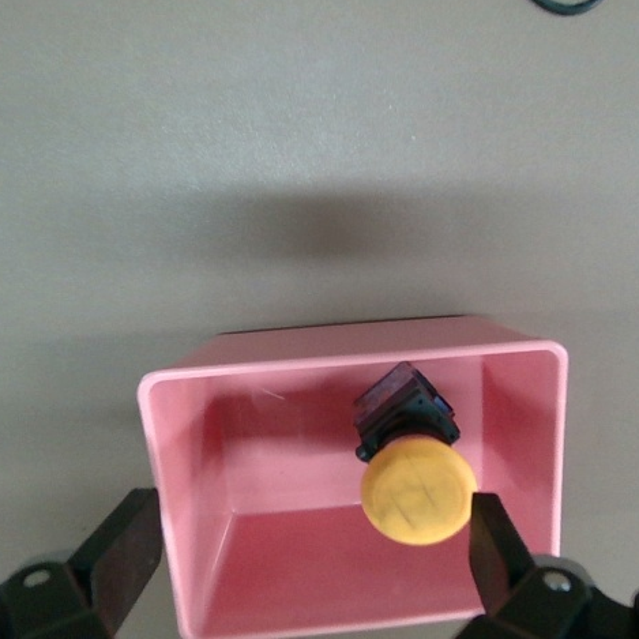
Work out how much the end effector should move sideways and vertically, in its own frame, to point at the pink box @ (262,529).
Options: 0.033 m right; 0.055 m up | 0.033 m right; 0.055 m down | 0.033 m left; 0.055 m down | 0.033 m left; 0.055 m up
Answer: 0.033 m left; 0.055 m down
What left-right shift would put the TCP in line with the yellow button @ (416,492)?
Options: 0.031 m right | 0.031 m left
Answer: 0.031 m right
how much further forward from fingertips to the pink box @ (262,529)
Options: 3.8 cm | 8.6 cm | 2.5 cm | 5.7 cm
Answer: 8.6 cm
